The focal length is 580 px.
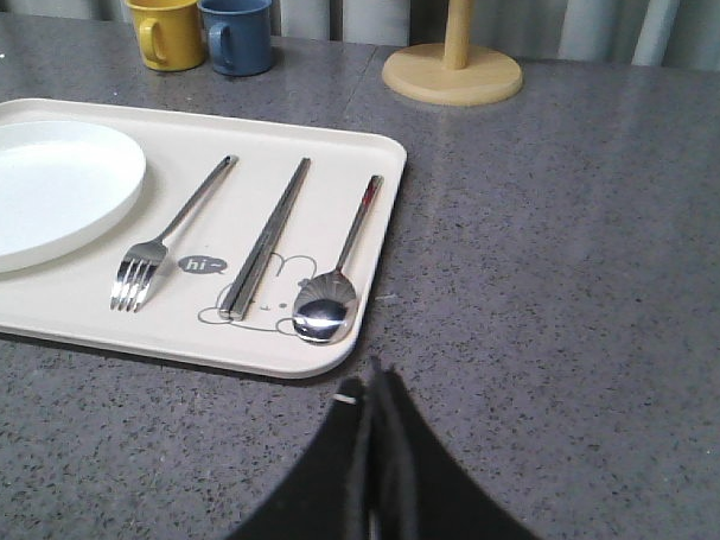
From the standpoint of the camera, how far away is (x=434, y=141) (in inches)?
20.28

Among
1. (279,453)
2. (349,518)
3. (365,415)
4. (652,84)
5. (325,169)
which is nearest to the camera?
(349,518)

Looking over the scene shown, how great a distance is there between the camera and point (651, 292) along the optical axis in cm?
36.7

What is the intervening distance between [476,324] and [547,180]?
180 millimetres

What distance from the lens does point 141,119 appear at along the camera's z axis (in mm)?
526

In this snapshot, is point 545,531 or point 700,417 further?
point 700,417

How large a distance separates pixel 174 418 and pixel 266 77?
42.5cm

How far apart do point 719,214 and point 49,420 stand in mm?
456

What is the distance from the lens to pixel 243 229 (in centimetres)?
41.1

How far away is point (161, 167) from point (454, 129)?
0.258 metres

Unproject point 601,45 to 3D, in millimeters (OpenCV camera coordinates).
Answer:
(273, -253, 659)

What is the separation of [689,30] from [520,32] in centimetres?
18.2

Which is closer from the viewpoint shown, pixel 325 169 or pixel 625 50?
pixel 325 169

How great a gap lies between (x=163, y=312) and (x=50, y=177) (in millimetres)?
186

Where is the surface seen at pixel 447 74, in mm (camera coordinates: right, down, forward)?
(90, -201, 597)

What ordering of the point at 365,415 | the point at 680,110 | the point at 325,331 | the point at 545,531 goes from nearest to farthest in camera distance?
1. the point at 365,415
2. the point at 545,531
3. the point at 325,331
4. the point at 680,110

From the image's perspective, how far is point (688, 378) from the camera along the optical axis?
1.037 ft

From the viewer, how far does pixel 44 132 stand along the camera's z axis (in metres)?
0.482

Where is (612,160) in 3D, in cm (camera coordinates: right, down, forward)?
(21.2, -9.2, 49.2)

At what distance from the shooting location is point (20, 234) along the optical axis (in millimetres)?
396

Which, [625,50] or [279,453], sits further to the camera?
[625,50]

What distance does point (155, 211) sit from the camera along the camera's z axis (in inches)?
16.73

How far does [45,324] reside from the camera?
13.29 inches
